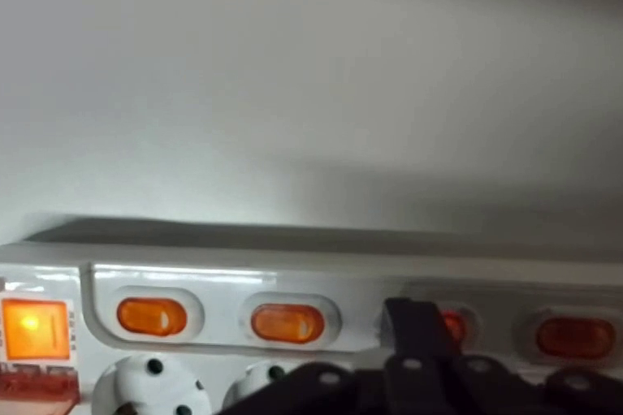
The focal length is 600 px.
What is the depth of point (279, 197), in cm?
21.0
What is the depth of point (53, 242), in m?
0.221
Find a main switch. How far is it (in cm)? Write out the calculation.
Pixel: (36, 329)
Edges: (1, 329), (69, 328)
Apparent size = √((69 − 1)² + (329 − 328)²) = 68 px
Actual size ≈ 2.3 cm
Depth = focal length × actual size ÷ apparent size = 600 × 2.3 ÷ 68 = 20.3 cm
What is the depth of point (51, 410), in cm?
18.3
